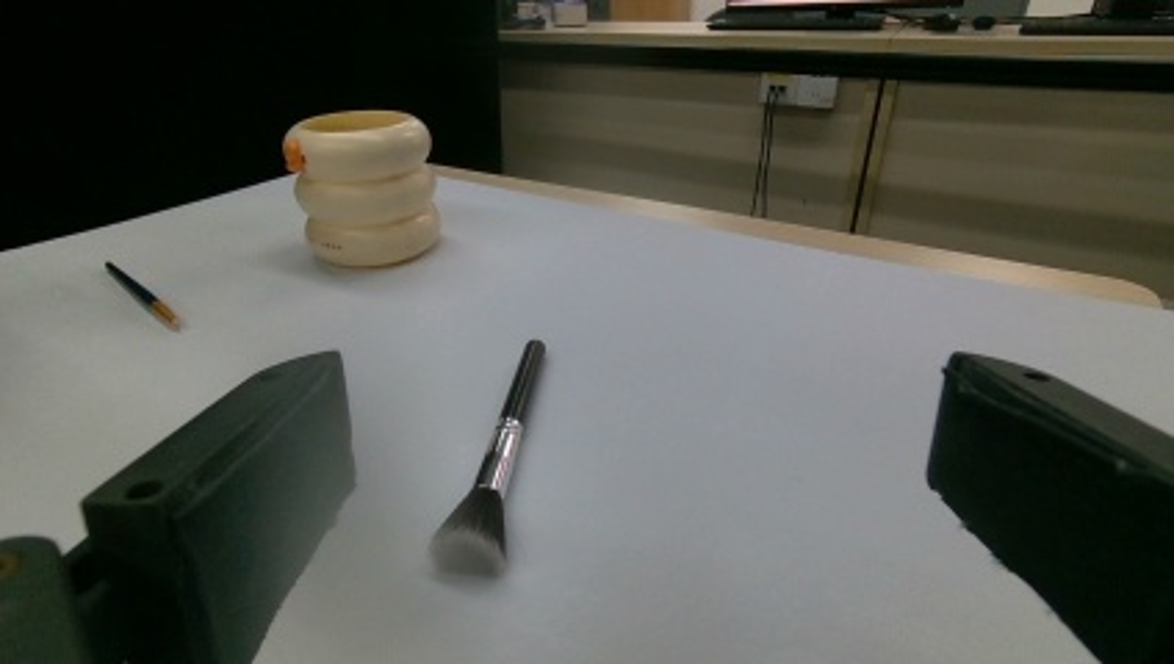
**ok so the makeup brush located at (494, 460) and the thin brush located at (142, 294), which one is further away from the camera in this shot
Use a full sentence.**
Of the pair the makeup brush located at (494, 460) and the thin brush located at (142, 294), the one farther out is the thin brush.

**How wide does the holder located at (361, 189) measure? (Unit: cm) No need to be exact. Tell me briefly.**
The holder located at (361, 189) is roughly 10 cm across.

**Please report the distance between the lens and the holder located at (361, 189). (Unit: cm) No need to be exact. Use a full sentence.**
The estimated depth of the holder located at (361, 189) from the camera is 41 cm.

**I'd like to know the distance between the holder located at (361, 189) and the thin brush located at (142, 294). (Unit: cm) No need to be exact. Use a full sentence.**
The estimated distance from the thin brush located at (142, 294) to the holder located at (361, 189) is 16 cm.

